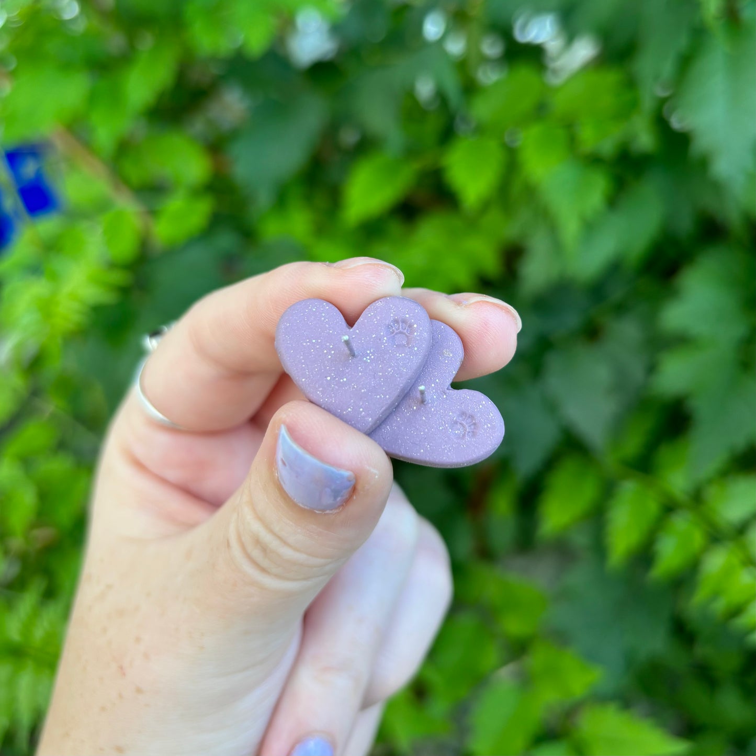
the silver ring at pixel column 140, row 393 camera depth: 14.9 cm
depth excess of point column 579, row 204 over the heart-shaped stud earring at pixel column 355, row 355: 4.8 cm
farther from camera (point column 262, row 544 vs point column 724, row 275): Point column 724, row 275
